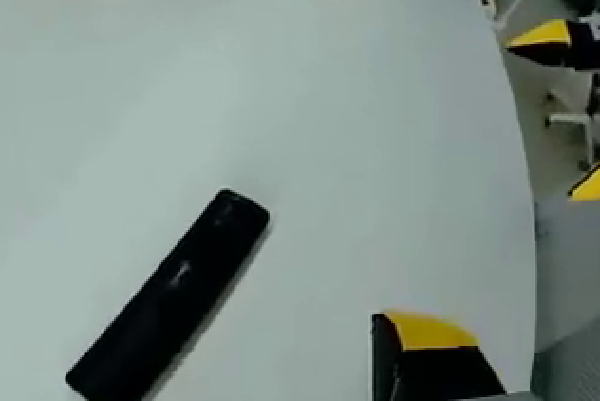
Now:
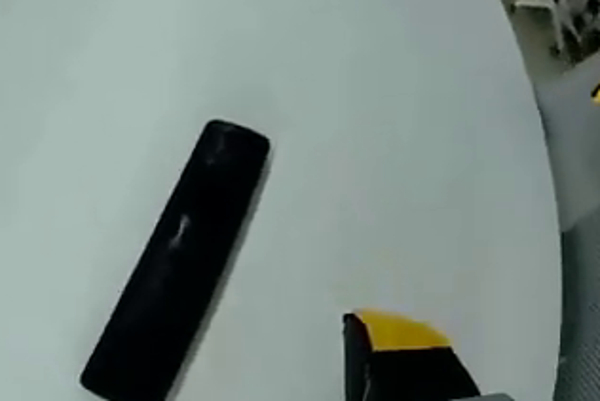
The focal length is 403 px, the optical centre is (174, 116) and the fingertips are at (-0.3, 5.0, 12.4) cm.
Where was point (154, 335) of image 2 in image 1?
[139, 352]
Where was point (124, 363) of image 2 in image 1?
[106, 371]
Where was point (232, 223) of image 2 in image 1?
[226, 273]
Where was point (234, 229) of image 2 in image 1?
[226, 279]
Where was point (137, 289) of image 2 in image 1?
[133, 313]
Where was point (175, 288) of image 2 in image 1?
[166, 318]
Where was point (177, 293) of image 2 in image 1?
[167, 322]
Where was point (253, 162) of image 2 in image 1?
[253, 228]
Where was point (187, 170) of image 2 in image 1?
[195, 225]
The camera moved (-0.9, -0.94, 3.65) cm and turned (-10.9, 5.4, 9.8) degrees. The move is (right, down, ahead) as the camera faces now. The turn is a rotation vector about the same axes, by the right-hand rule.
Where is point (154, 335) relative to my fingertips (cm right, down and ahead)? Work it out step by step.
Same point in image 1: (139, 352)
Lens distortion: too large to triangulate
Estimated depth: about 15.5 cm
Right of the camera: about -0.9 cm
Down from the camera: about 9.4 cm
From the fingertips = (right, down, depth) - fingertips = (-0.9, 9.4, 15.5) - (-0.3, 5.0, 12.4) = (-0.6, 4.4, 3.1) cm
Between the fingers? no
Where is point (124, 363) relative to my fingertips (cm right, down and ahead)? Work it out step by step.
Same point in image 1: (106, 371)
Lens distortion: too large to triangulate
Estimated depth: about 14.8 cm
Right of the camera: about -2.1 cm
Down from the camera: about 10.5 cm
From the fingertips = (right, down, depth) - fingertips = (-2.1, 10.5, 14.8) - (-0.3, 5.0, 12.4) = (-1.8, 5.5, 2.4) cm
Between the fingers? no
